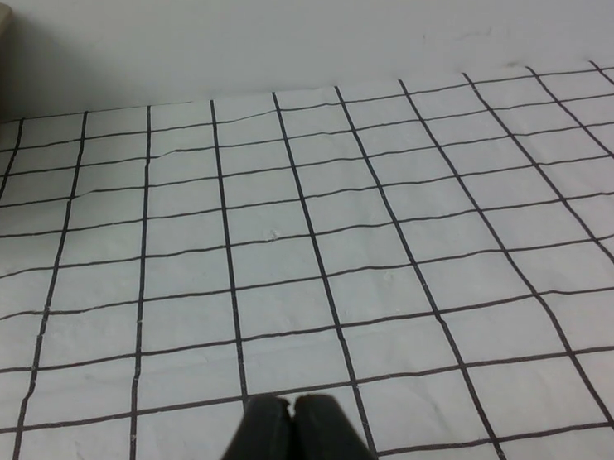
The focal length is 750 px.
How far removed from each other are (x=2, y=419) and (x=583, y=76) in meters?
0.454

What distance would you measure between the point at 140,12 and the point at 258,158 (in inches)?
5.59

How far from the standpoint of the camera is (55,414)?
32.0 cm

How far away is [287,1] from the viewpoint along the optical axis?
0.540m

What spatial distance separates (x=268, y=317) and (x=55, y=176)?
0.695ft

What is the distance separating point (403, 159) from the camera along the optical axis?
483 millimetres

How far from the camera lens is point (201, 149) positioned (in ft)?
1.679

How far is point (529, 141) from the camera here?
491 mm

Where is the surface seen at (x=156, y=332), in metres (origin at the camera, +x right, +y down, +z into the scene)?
(-0.073, 0.050, 0.361)

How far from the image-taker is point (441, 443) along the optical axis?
0.296 m

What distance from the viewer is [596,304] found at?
0.361m

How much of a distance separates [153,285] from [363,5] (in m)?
0.273

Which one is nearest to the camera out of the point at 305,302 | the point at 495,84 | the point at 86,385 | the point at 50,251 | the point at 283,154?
the point at 86,385

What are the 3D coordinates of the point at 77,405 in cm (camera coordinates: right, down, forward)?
(-10.1, 7.7, 32.3)

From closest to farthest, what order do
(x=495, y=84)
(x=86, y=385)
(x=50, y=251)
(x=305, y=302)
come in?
(x=86, y=385)
(x=305, y=302)
(x=50, y=251)
(x=495, y=84)

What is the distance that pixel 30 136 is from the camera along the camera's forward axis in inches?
21.48

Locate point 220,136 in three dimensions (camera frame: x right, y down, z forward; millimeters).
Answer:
(-60, -66, 526)

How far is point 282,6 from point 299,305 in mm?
260

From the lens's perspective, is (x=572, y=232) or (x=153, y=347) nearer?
(x=153, y=347)

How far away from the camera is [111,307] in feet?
1.242

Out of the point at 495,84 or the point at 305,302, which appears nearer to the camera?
the point at 305,302

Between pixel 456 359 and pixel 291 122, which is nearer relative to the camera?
pixel 456 359

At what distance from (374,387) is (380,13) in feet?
1.052
